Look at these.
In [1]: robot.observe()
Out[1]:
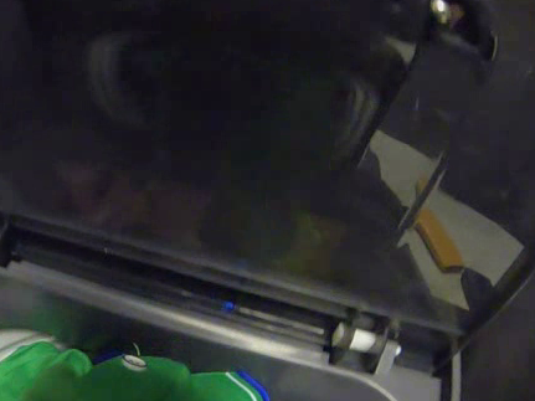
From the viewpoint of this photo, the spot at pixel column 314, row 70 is 0.165m away.
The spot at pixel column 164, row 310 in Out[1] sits 0.226m from the camera.
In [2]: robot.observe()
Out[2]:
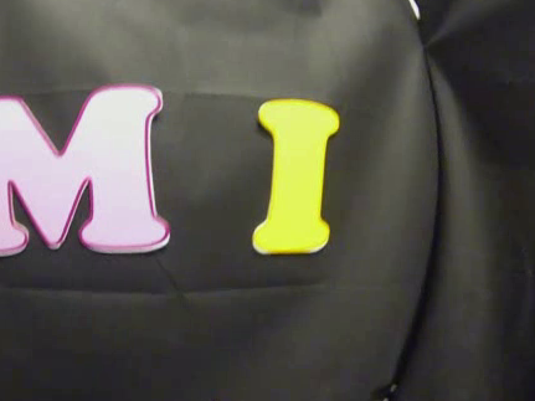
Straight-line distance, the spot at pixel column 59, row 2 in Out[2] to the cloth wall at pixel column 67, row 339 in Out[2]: 0.719m.
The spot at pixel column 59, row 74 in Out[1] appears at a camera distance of 0.162m.
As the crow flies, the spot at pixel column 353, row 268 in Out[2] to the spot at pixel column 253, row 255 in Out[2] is 0.236m.
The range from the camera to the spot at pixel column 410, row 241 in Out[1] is 0.228m.
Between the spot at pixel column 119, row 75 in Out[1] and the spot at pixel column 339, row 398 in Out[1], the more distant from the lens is the spot at pixel column 339, row 398 in Out[1].
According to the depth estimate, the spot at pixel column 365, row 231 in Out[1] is 0.224m from the camera.
